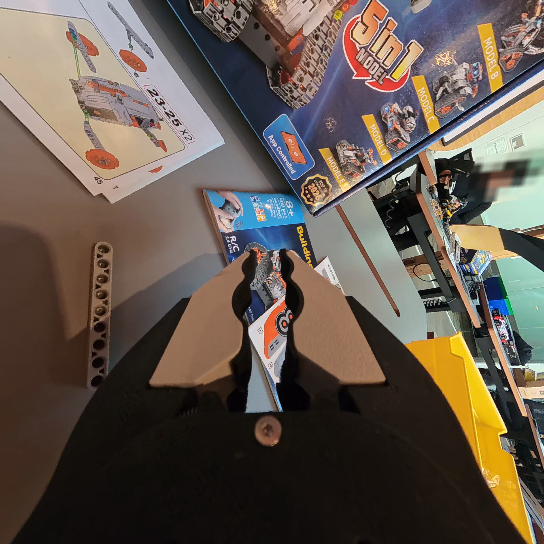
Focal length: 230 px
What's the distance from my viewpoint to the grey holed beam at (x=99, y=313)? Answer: about 11.7cm
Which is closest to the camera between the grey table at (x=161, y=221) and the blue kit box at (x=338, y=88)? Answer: the grey table
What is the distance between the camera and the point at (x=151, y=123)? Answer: about 16.3cm
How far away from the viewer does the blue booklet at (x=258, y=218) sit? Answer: about 21.5cm
